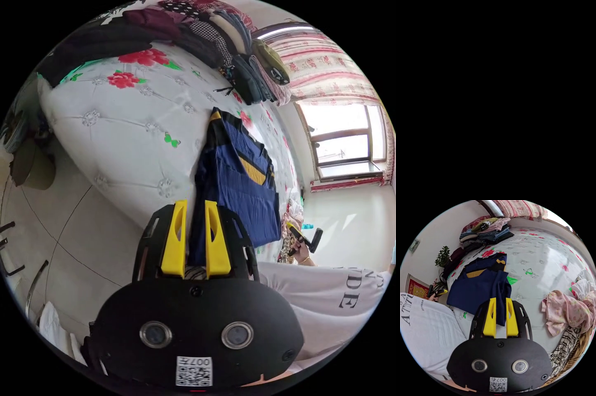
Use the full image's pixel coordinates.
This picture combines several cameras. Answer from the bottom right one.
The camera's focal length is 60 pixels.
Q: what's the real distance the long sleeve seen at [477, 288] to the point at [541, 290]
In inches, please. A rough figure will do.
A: Somewhere around 17 inches.
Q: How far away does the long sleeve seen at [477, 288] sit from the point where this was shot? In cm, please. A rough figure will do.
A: Somewhere near 40 centimetres.
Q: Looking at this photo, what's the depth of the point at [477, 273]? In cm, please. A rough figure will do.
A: About 47 centimetres.
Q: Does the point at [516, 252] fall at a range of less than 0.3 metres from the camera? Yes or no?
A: no
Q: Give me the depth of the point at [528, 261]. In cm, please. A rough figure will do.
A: Estimated at 34 centimetres.
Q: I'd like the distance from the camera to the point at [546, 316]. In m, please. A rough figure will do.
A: Approximately 0.22 metres.
